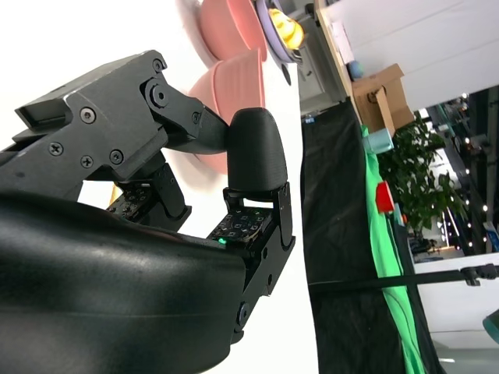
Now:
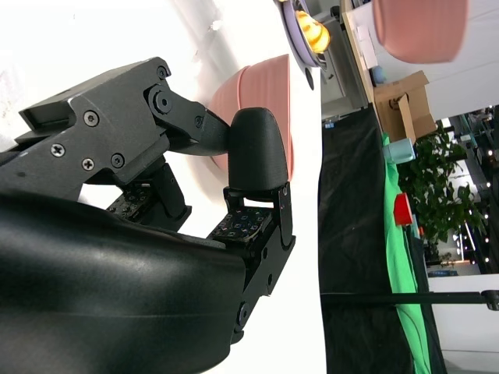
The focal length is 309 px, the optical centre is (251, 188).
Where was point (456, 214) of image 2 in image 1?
[438, 202]
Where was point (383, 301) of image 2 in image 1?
[369, 285]
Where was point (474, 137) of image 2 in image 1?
[451, 126]
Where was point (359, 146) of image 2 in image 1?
[339, 139]
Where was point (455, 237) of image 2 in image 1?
[439, 224]
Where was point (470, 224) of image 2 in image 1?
[452, 210]
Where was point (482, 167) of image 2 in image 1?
[460, 155]
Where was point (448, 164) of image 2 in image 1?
[428, 154]
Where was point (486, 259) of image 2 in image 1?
[470, 244]
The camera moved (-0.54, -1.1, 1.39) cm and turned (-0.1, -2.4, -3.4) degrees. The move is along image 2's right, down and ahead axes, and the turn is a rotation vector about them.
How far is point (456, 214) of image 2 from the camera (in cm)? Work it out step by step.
Same point in image 1: (438, 202)
Lens distortion: small
Corrected for the turn = (438, 202) rotated by (0.1, 2.4, 3.4) degrees = (455, 214)
Shift in x = 455 - 456 = -1 px, too small to triangulate
Depth by eye: about 309.1 cm
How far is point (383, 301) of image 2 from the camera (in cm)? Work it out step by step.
Same point in image 1: (369, 285)
Lens distortion: small
Corrected for the turn = (369, 285) rotated by (0.1, 2.4, 3.4) degrees = (378, 293)
Shift in y = 293 - 301 = -8 px, too small to triangulate
Depth by eye: about 71.4 cm
